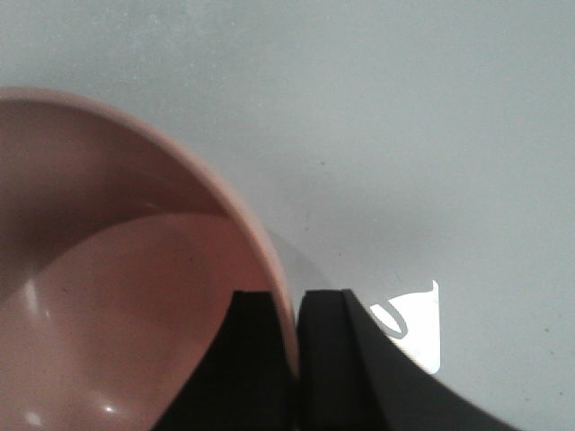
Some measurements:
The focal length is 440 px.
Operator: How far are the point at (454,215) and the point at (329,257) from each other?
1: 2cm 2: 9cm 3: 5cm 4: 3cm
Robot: 3
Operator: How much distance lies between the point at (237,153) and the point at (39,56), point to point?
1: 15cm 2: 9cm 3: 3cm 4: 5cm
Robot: 2
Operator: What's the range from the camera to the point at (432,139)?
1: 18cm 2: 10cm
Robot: 1
